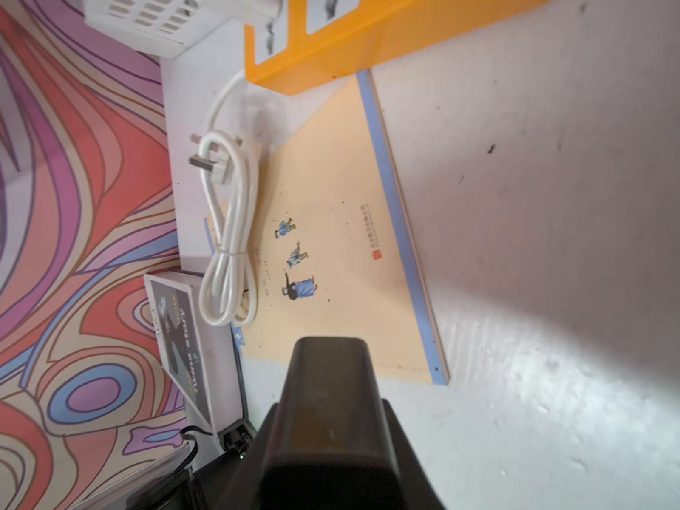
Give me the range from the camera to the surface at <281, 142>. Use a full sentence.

The camera sees the surface at <281, 142> at a depth of 22.0 centimeters.

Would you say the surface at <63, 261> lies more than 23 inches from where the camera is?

No

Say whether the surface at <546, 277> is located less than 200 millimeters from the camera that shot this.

Yes

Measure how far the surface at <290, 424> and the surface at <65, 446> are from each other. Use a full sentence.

The vector from the surface at <290, 424> to the surface at <65, 446> has a length of 63.1 centimeters.

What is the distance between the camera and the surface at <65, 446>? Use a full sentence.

Seen from the camera, the surface at <65, 446> lies at a depth of 44.4 centimeters.

